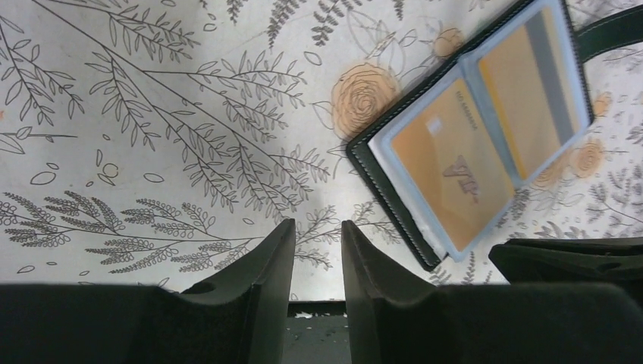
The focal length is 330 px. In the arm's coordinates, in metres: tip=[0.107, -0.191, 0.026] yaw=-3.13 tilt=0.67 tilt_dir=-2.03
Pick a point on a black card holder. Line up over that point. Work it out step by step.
Black card holder: pixel (615, 32)
Going straight down, the gripper lands at: (303, 209)
Error right in the picture ≈ 0.203 m
Error up in the picture ≈ 0.097 m
Picture right, in the arm's axes = (cos(yaw), sin(yaw)) = (cos(-3.13), sin(-3.13)) = (-1.000, -0.012)
Picture up, in the arm's axes = (-sin(yaw), cos(yaw)) = (0.012, -1.000)
Move = error right × picture right + error up × picture up = 0.203 × (-1.000, -0.012) + 0.097 × (0.012, -1.000) = (-0.202, -0.099) m
New position = tip + move = (0.107, -0.191) + (-0.202, -0.099) = (-0.095, -0.290) m
Length of the move = √((-0.202)² + (-0.099)²) = 0.225 m
Lined up before the move (within 0.02 m)? 0.225 ≥ 0.02, so no
